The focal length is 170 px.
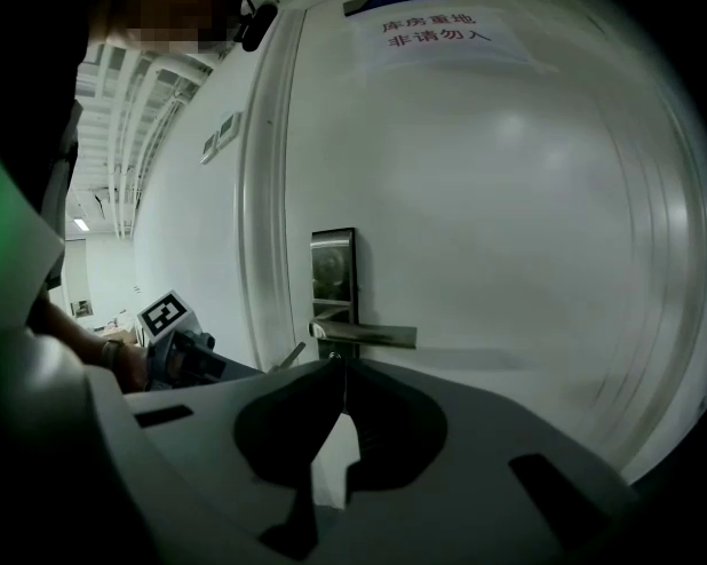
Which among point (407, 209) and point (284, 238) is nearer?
point (407, 209)

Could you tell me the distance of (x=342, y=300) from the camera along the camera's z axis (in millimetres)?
246

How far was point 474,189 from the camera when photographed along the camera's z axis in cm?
16.7

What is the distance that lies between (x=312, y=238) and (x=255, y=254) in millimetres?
123

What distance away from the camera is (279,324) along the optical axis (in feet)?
1.016

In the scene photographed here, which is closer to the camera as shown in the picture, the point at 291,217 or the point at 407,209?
the point at 407,209

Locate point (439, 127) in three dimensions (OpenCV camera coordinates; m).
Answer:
(0.114, -0.202, 0.166)

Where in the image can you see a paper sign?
[430,37]

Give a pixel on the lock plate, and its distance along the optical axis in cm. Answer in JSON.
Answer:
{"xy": [332, 267], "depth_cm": 24.6}

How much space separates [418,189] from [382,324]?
0.604 feet

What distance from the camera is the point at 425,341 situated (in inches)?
8.50

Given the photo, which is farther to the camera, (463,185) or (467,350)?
(467,350)

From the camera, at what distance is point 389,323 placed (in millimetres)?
232

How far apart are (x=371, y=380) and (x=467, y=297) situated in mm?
169

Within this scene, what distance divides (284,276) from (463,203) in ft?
0.961

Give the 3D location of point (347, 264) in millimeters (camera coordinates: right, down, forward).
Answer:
(-9, -25, 237)

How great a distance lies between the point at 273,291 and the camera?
11.79 inches

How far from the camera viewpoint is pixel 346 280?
24.0 cm

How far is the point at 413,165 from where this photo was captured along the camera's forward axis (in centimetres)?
19.0
